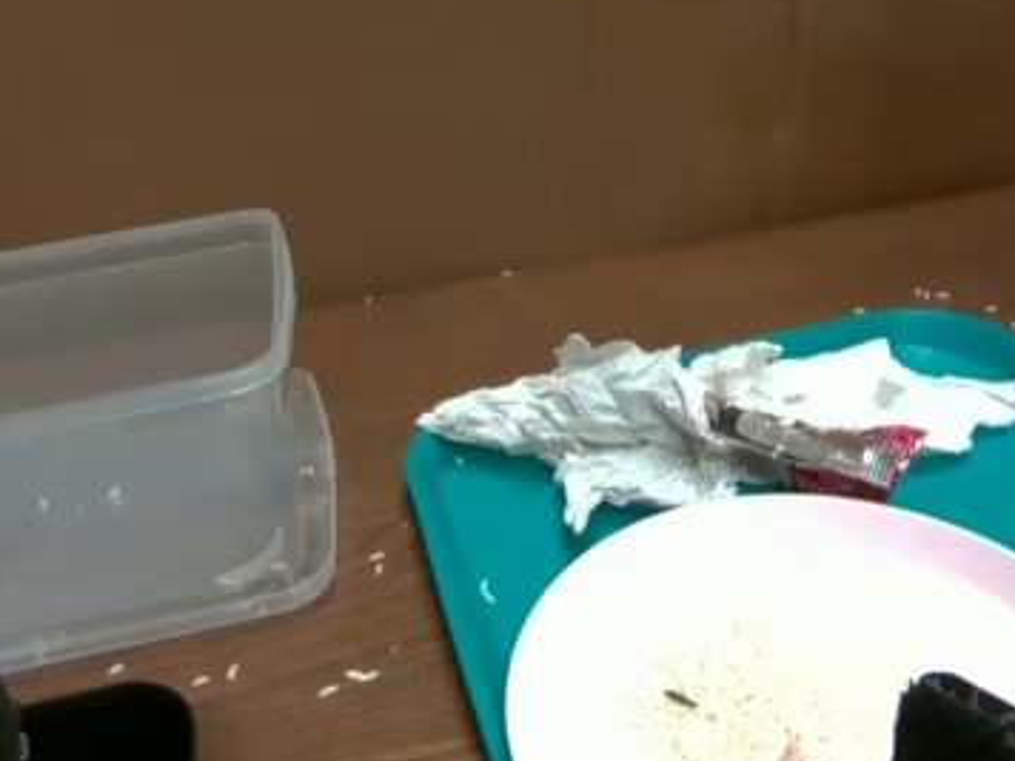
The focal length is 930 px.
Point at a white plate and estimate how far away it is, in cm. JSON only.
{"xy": [856, 568], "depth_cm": 32.3}
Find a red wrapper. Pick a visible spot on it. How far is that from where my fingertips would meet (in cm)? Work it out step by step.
Where the fingertips would meet: pixel (447, 710), depth ~ 9.5 cm
Red wrapper: pixel (816, 460), depth ~ 34.9 cm
Forward = object depth - fingertip depth = 34.9 - 9.5 = 25.4 cm
Right of the fingertips ~ 13.7 cm
Down from the fingertips ~ -0.4 cm
Straight-line distance = sqrt(forward**2 + right**2 + down**2) = sqrt(25.4**2 + 13.7**2 + (-0.4)**2) = 28.9 cm
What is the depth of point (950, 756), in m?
0.086
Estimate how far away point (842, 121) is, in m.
0.619
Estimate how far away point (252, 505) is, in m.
0.349
